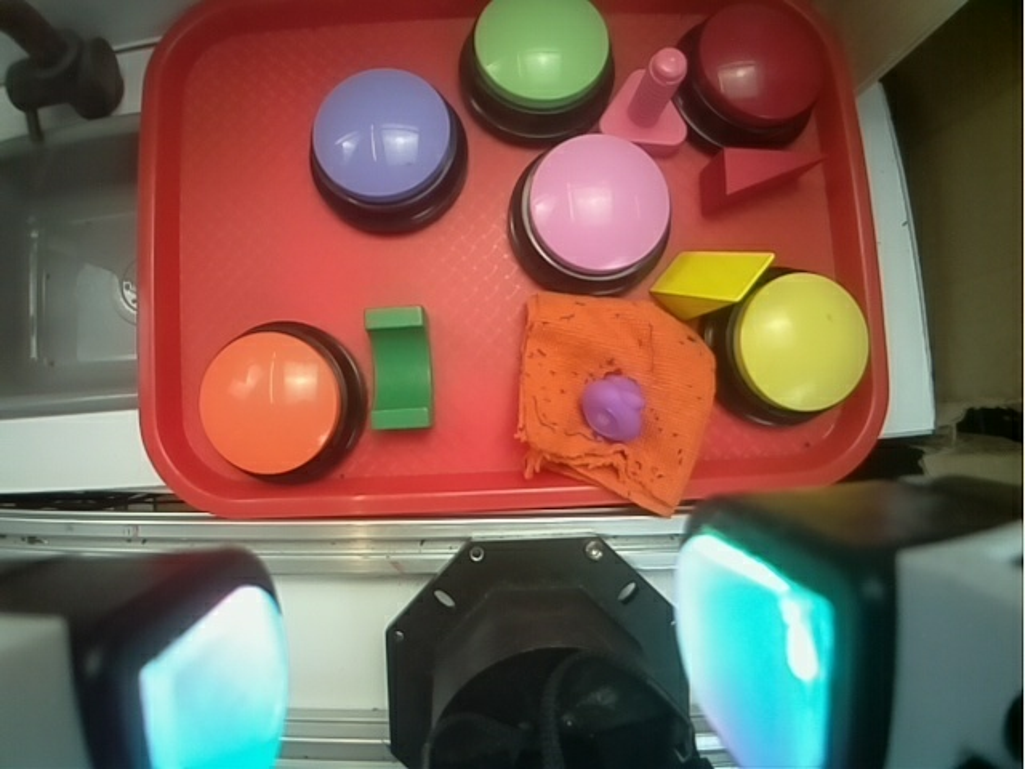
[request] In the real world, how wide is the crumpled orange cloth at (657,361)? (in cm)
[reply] approx. 10.0 centimetres
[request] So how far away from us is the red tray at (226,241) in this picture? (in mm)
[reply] approx. 291 millimetres
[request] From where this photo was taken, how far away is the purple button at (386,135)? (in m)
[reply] approx. 0.261 metres
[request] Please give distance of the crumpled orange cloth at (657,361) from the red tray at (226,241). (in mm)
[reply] approx. 244 millimetres
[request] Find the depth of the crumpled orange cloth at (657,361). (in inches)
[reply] approx. 10.5 inches
